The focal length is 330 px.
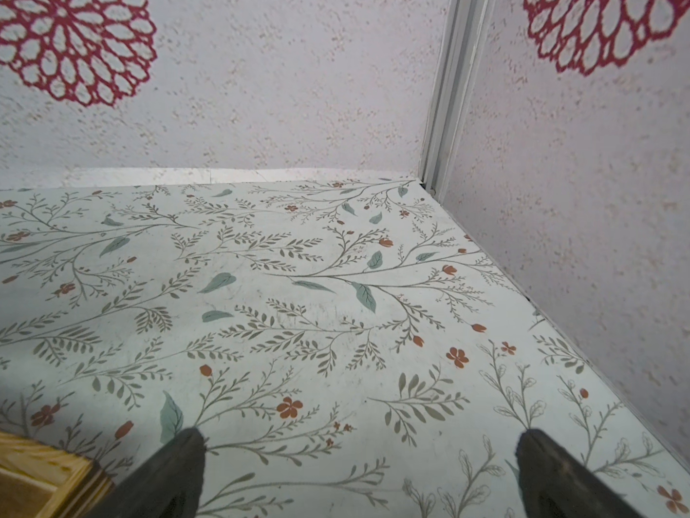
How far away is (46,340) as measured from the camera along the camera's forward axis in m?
0.235

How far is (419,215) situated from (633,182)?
0.212 meters

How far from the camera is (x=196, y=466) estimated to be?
0.093 m

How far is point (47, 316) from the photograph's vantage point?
252 mm

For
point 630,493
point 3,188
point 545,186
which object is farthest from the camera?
point 3,188

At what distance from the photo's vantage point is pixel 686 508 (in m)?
0.169

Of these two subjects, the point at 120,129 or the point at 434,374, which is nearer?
the point at 434,374

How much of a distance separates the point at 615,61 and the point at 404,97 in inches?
10.68

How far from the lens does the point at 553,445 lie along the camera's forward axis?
0.265ft

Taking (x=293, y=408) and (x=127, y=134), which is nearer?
(x=293, y=408)

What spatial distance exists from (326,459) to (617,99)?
13.60 inches

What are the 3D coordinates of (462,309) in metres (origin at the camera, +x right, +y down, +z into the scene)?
(0.106, 0.042, 0.284)

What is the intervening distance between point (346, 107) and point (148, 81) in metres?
0.247

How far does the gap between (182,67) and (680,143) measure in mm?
495

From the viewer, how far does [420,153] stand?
540 mm

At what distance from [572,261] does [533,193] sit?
0.273 ft

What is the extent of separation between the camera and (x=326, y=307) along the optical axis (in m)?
0.276

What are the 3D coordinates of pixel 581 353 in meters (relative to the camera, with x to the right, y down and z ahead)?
(0.238, 0.088, 0.313)

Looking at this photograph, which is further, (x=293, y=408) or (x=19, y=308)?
(x=19, y=308)

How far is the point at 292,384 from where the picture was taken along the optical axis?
21.8cm

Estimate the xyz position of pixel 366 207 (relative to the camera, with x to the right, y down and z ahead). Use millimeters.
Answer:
(30, -61, 421)

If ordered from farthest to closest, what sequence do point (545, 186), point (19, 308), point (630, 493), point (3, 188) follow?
point (3, 188), point (545, 186), point (19, 308), point (630, 493)

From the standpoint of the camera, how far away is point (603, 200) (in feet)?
0.931
